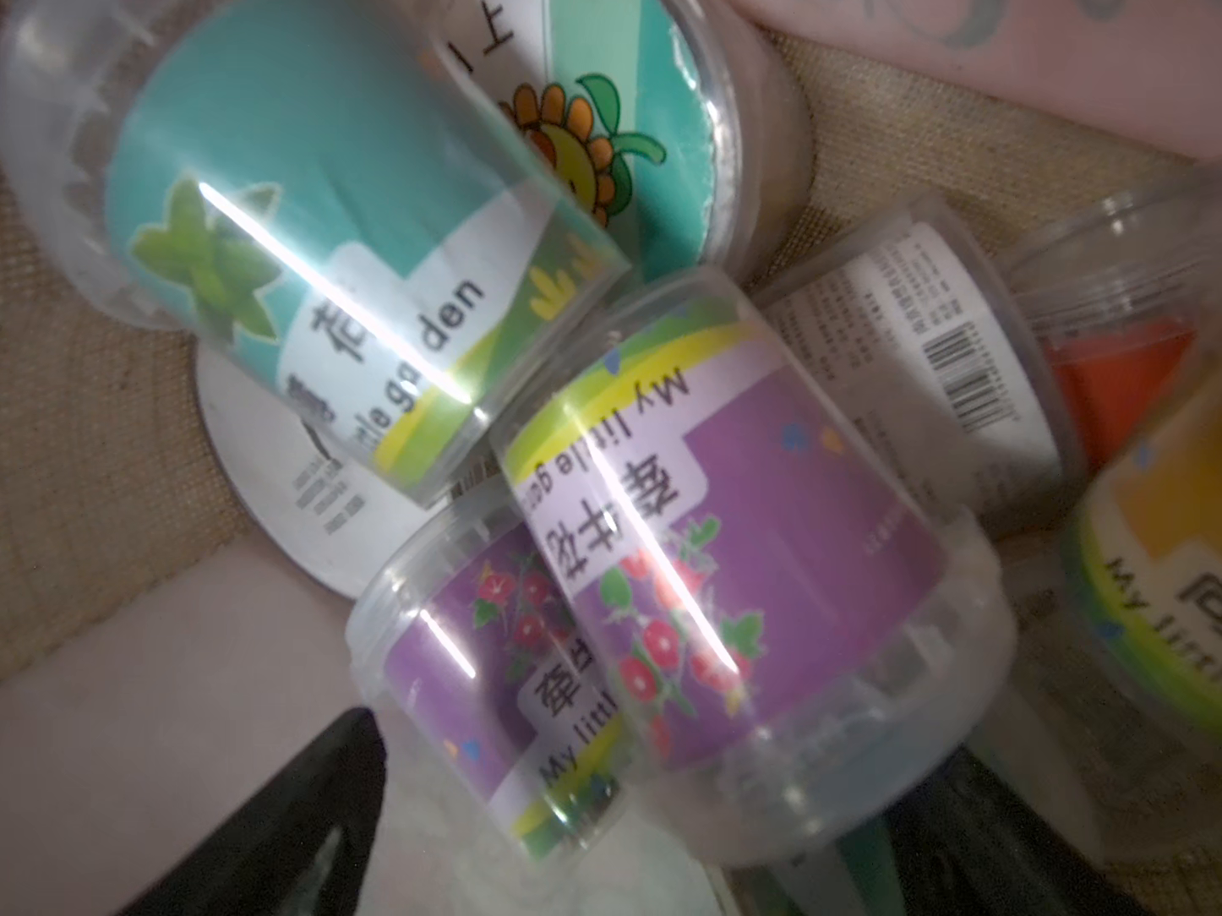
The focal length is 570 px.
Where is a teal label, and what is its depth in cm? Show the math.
Pixel: (341, 220)
Edge pixels: (227, 350), (460, 88)
Span in the image = sqrt((460 - 227)^2 + (350 - 88)^2) = 351 px
Physical span ≈ 5.2 cm
Depth = focal length * physical span / span in the image = 570 * 5.2 / 351 = 8.4 cm
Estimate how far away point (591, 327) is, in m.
0.088
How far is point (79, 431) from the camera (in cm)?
13.2
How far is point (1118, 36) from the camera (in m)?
0.104
